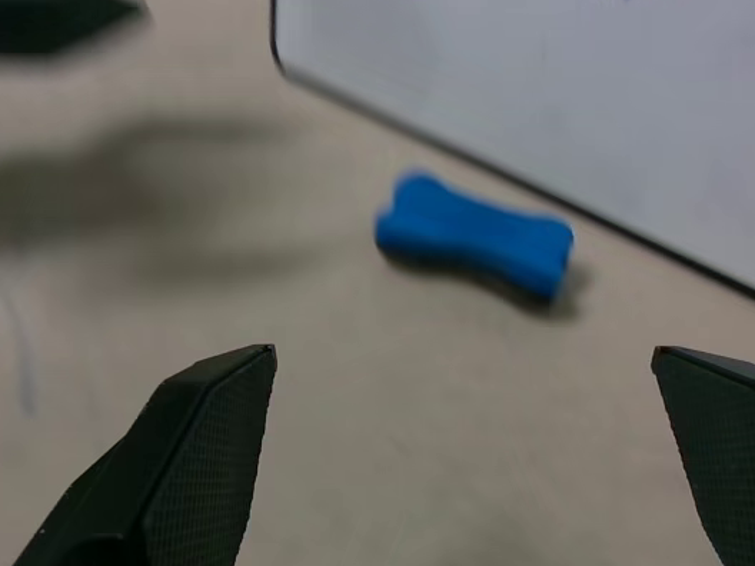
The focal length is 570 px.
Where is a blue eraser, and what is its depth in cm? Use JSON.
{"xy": [435, 225], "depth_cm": 19.6}
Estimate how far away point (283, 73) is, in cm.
28.0
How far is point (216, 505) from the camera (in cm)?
7.4
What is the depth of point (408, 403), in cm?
18.0
